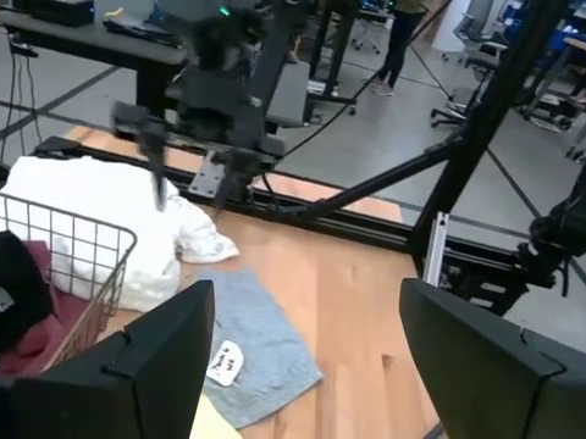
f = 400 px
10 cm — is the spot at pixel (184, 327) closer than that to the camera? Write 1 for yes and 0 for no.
1

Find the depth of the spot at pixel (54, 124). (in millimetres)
About 2476 mm from the camera.

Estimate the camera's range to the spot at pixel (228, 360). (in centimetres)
That's 46.8 cm.

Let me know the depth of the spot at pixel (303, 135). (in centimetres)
Depth: 327.5 cm.

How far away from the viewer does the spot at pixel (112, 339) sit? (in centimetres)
I'd estimate 6.9 cm.

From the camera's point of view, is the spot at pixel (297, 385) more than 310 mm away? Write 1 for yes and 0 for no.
1

